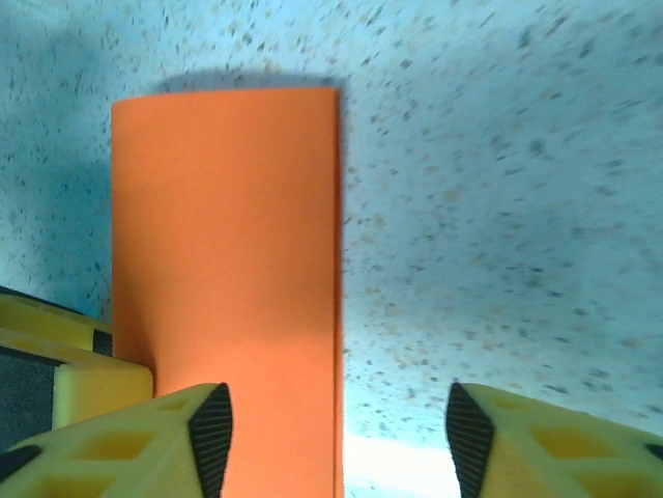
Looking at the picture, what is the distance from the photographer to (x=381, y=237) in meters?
0.134

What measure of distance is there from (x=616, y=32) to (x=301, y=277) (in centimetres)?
11.4

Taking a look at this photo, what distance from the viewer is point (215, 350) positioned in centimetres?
14.5

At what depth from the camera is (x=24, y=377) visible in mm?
107

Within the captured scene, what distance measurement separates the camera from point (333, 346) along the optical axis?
0.141 meters

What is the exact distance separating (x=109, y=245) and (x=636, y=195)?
0.663 ft

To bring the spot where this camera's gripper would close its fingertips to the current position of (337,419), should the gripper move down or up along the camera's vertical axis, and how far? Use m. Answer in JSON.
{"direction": "down", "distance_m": 0.023}

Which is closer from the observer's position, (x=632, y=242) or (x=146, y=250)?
(x=632, y=242)

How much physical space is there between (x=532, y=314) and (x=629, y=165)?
4.7 centimetres

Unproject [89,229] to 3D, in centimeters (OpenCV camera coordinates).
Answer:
(-11.7, -1.1, 19.3)

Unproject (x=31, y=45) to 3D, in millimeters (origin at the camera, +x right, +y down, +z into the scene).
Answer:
(-157, -108, 210)

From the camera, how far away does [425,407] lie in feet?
0.423

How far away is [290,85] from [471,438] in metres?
0.126

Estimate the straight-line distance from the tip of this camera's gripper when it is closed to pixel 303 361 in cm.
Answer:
5.0

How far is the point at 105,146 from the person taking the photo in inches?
7.40

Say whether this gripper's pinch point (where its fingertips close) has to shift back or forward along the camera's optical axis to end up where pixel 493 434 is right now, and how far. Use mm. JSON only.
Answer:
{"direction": "back", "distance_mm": 23}

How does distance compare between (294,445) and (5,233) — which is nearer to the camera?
(294,445)

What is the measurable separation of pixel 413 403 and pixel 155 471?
0.294ft

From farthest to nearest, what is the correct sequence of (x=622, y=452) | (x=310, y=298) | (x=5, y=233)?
(x=5, y=233)
(x=310, y=298)
(x=622, y=452)

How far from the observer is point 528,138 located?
115 mm

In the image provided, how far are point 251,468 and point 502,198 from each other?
0.412ft

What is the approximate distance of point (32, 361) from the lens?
0.107 meters

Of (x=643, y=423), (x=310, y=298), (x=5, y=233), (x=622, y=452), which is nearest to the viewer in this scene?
(x=622, y=452)

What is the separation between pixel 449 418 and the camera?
0.310 feet

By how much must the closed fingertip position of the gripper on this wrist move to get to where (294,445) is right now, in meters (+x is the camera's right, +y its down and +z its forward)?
(-0.015, 0.033, 0.050)

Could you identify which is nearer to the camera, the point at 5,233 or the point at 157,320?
the point at 157,320

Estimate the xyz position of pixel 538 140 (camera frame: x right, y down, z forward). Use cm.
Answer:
(5.8, -3.2, 11.4)
